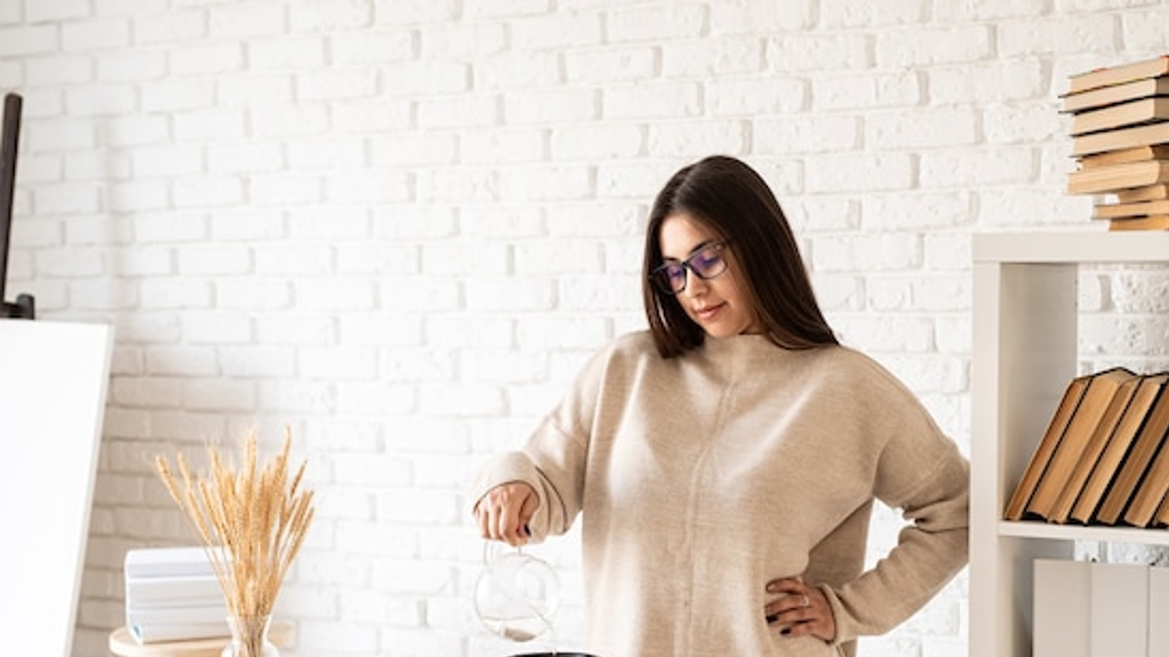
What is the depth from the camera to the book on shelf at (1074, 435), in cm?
255.5
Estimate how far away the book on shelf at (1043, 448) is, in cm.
257.2
